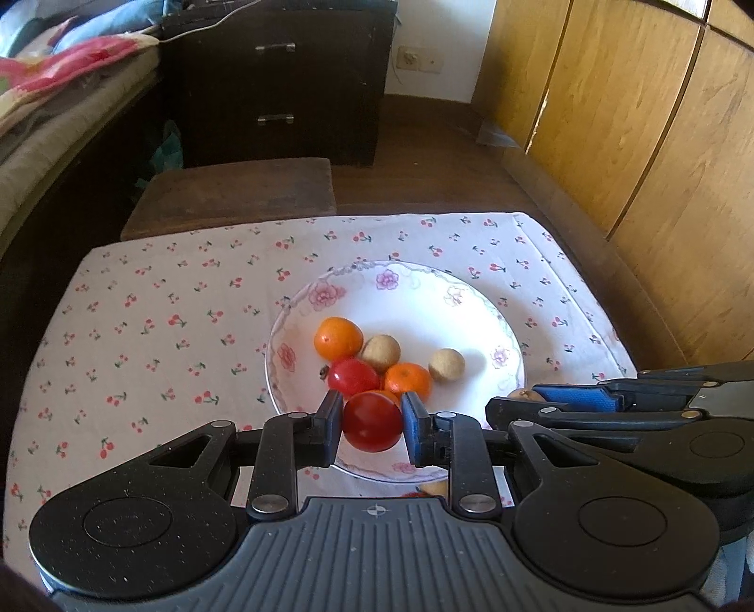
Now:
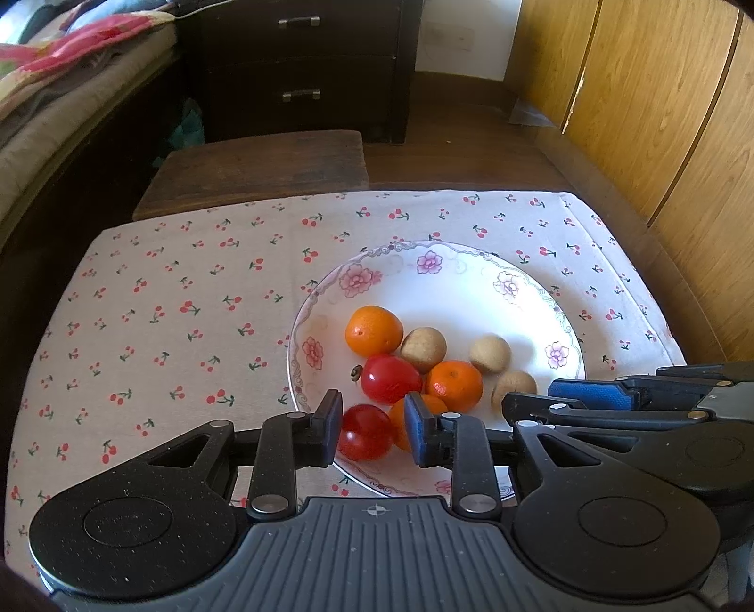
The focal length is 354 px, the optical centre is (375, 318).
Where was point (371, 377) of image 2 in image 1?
[336, 376]
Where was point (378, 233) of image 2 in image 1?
[343, 254]
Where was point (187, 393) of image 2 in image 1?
[177, 394]
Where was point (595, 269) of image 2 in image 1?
[543, 281]
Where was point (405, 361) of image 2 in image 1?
[366, 363]
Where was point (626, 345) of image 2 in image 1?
[570, 348]
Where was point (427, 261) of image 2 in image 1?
[385, 278]
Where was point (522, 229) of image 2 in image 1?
[474, 247]
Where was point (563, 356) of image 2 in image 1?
[506, 357]
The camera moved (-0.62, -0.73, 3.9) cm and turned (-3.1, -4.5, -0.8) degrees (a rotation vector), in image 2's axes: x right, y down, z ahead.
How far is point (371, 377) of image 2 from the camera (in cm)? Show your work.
In image 1: (336, 376)
Lens distortion: small
With the camera's turn undone = (336, 376) rotated by (3.1, 4.5, 0.8) degrees = (363, 356)
Shift in y = 356 - 377 = -21 px
Pixels from centre = 356 - 318 = 38 px
Depth = (focal length * move down - pixels from centre * move ahead) / shift = (354 * (-0.73) - 38 * 3.9) / (-21) = (-258.42 - 148.2) / (-21) = -406.62 / (-21) = 19.4 cm
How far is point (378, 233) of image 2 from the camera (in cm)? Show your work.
In image 1: (343, 254)
Lens distortion: small
With the camera's turn undone = (343, 254) rotated by (3.1, 4.5, 0.8) degrees = (372, 234)
Shift in x = 372 - 378 = -6 px, too small to triangulate
Depth ≈ 31.8 cm
